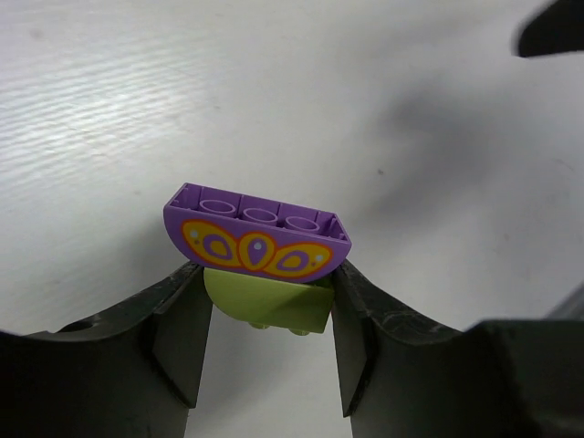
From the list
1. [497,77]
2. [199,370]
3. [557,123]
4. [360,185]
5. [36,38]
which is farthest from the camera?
[557,123]

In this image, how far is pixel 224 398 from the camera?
222mm

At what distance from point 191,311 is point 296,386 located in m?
0.167

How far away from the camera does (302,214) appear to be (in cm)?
14.5

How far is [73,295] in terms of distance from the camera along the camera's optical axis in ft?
0.596

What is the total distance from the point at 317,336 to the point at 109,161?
0.559 feet

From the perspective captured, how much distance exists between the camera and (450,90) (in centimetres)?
28.4

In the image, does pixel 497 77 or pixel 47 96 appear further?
pixel 497 77

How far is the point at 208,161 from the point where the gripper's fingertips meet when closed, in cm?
8.6

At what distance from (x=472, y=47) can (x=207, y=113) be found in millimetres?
231

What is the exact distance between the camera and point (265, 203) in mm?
145

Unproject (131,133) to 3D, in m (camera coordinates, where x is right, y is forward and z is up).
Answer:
(-0.081, 0.188, 0.047)

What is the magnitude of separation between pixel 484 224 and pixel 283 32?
0.233 m

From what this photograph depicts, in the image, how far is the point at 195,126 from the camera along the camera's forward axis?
0.202 m

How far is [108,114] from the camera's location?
182 millimetres

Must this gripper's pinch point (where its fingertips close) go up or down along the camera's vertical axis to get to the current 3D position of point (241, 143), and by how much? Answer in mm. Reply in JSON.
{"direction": "up", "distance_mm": 64}

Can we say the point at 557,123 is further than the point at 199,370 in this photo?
Yes

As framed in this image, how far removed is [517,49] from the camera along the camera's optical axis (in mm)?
148

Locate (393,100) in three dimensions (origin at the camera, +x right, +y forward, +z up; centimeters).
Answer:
(7.9, 26.1, 8.9)

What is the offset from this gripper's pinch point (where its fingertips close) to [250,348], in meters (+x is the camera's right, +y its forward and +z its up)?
(-0.017, 0.077, -0.063)

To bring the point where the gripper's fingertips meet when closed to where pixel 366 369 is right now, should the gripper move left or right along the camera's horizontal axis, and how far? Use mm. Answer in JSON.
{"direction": "right", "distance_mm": 22}

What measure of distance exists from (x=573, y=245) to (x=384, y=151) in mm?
273

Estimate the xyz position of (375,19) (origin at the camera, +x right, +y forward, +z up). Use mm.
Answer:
(63, 248, 142)

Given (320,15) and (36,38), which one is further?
(320,15)

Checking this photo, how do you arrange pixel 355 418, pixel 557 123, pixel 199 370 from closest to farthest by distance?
1. pixel 355 418
2. pixel 199 370
3. pixel 557 123

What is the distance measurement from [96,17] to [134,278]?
0.134 m

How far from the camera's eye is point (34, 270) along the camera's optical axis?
17.4 centimetres
